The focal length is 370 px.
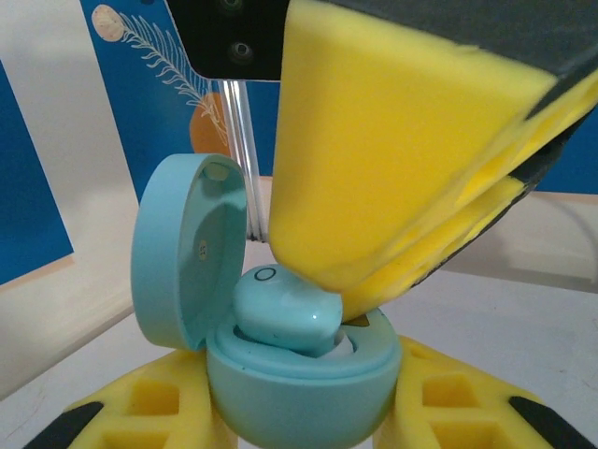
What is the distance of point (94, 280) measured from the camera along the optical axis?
0.570 m

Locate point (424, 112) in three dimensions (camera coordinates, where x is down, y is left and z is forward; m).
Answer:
(-0.013, -0.015, 0.043)

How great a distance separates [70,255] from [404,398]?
23.30 inches

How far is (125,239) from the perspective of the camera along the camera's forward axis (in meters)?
0.611

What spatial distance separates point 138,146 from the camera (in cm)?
61.6

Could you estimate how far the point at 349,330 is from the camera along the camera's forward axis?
7.6cm

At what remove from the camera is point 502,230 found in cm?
61.8

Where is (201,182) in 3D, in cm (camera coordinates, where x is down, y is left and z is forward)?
(-0.9, 2.2, 8.2)

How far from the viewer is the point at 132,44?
586 mm

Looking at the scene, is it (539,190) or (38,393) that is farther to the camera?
(539,190)

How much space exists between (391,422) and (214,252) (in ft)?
0.181

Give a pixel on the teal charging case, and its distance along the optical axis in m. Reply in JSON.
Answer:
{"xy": [299, 384], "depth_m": 0.057}

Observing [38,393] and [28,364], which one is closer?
[38,393]

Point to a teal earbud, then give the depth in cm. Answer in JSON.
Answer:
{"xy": [285, 313], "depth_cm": 6.5}

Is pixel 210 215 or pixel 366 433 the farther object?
pixel 210 215

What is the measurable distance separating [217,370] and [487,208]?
0.064 meters

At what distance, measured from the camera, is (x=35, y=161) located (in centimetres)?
48.5

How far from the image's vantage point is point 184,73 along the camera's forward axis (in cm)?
68.2

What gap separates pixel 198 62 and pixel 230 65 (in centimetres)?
1.1
